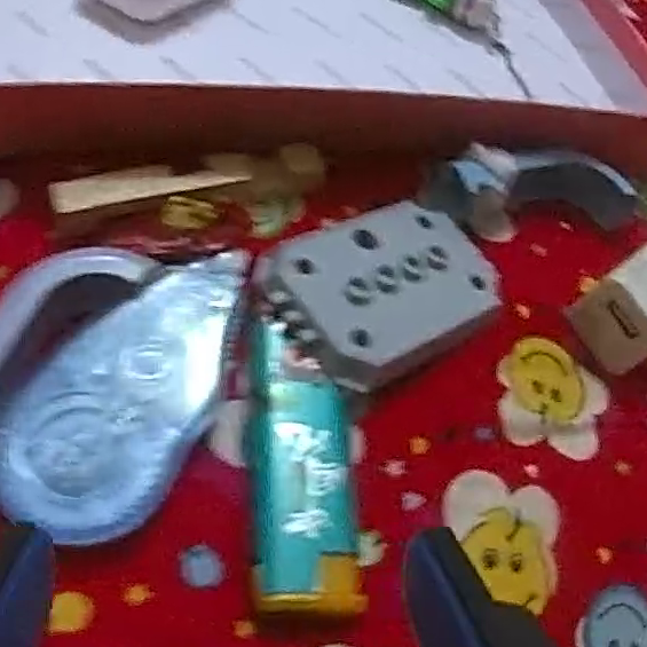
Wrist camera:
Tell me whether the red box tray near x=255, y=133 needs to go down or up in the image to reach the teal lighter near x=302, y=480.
Down
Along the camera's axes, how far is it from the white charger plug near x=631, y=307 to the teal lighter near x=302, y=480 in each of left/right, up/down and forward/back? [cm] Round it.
Left: 9 cm, down: 4 cm, back: 2 cm
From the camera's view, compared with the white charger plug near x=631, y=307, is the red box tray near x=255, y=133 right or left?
Left
